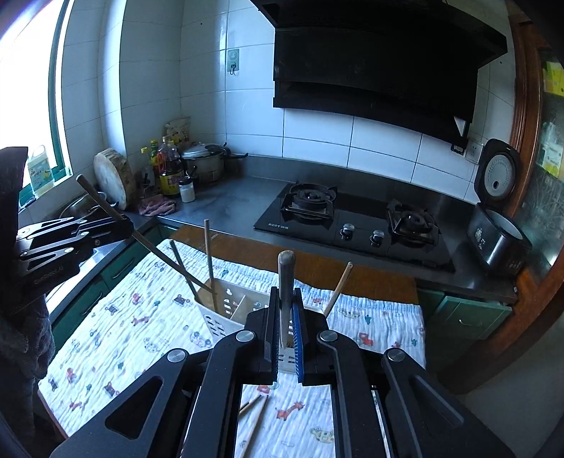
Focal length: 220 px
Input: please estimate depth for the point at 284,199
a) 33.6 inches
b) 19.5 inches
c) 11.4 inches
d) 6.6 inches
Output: a
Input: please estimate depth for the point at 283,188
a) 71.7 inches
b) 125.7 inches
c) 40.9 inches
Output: c
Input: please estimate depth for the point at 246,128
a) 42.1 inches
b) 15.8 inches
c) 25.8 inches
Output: a
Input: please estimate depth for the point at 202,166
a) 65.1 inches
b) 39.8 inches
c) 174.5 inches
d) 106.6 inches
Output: b
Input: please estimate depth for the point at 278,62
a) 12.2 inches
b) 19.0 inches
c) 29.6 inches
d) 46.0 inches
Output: c
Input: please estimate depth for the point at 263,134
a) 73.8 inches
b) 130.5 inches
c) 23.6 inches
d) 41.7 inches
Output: d
